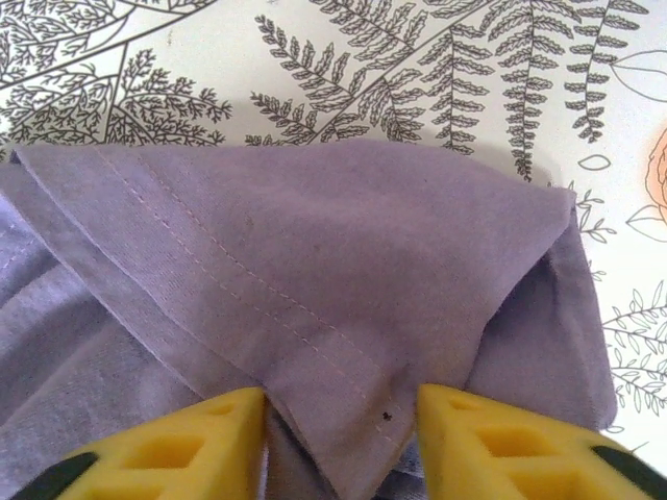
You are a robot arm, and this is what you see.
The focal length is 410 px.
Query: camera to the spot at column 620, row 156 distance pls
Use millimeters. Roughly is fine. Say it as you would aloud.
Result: One hundred nineteen millimetres.
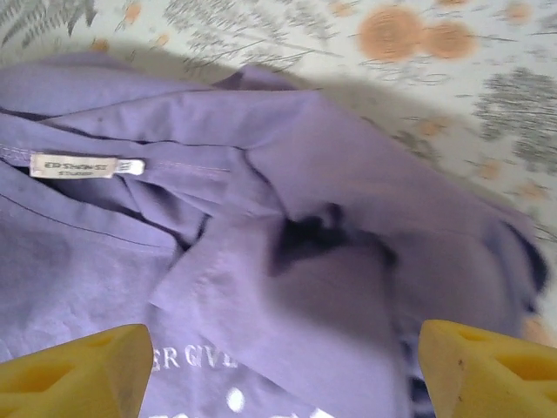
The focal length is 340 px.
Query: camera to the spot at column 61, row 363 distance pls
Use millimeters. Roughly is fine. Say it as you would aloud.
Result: Seventy-one millimetres.
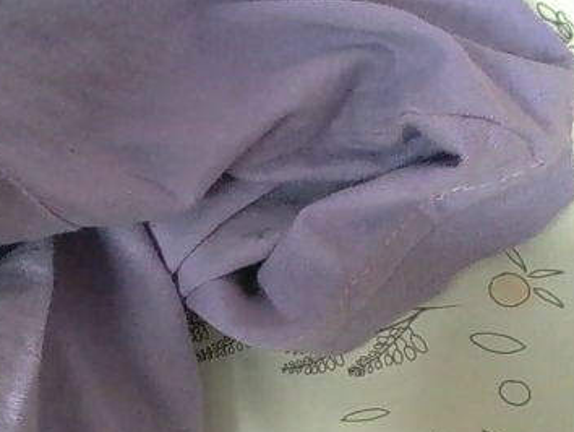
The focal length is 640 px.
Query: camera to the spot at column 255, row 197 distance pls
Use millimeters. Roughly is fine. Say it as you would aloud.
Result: One hundred forty-seven millimetres.
